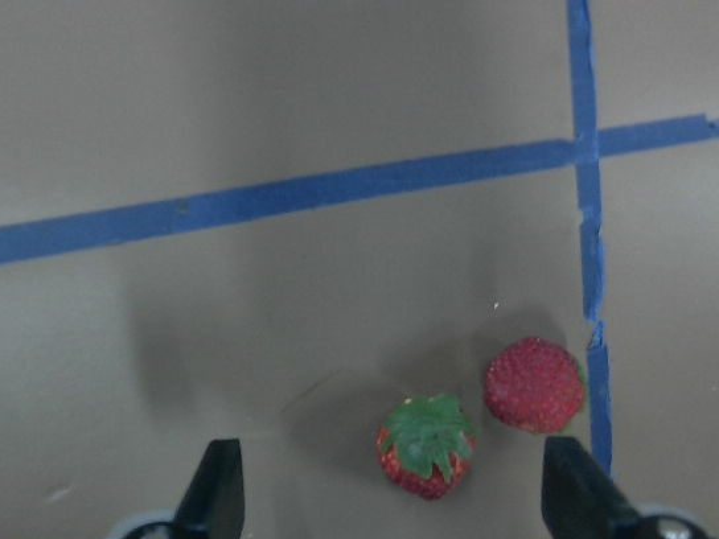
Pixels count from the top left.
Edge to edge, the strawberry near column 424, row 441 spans 0.030 meters.
